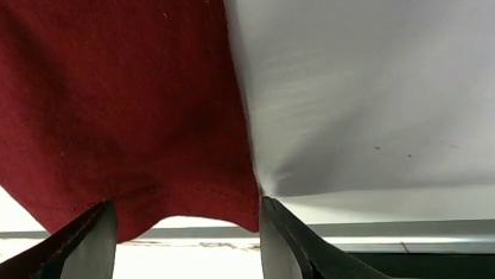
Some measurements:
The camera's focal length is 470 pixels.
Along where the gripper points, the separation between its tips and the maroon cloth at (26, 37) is 15 mm.
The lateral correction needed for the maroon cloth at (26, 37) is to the left.
